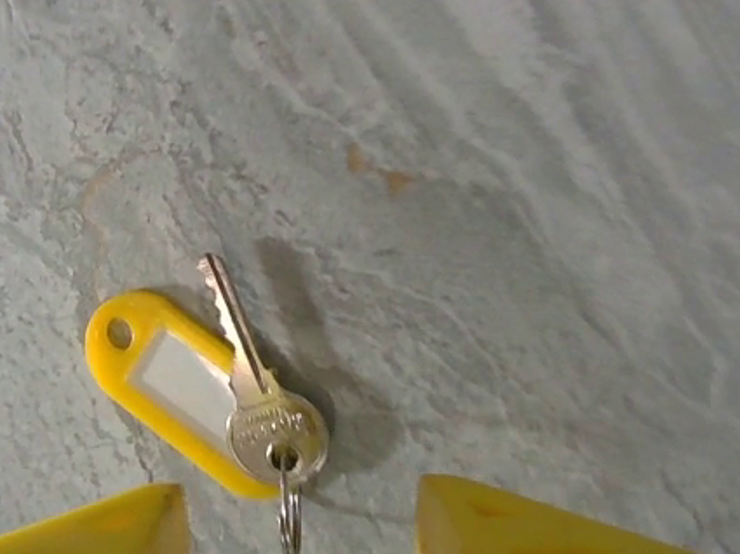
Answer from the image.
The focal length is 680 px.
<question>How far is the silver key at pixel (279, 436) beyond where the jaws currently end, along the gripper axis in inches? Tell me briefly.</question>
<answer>0.9 inches forward.</answer>
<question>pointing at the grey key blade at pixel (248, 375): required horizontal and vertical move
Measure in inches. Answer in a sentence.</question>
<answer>The move is 0.4 inches left and 0.1 inches up.</answer>
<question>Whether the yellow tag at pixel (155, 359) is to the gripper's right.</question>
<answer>no</answer>
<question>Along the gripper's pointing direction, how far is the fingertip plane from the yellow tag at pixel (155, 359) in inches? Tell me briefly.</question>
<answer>Still 1.4 inches.</answer>
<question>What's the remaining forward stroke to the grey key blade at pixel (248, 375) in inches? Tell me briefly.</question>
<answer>1.1 inches.</answer>
